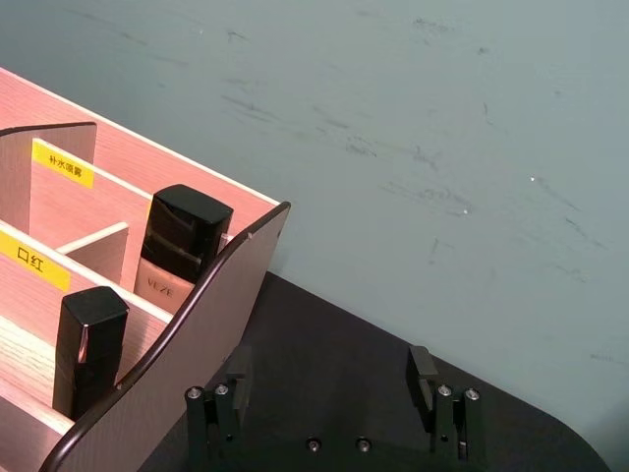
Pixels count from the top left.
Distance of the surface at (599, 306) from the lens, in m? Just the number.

0.364

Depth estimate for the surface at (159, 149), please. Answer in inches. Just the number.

11.2

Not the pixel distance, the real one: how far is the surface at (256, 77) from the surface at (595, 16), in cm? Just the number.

28.9

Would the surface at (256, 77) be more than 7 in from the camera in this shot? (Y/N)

Y

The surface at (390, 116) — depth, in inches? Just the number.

14.3

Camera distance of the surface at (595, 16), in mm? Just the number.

293

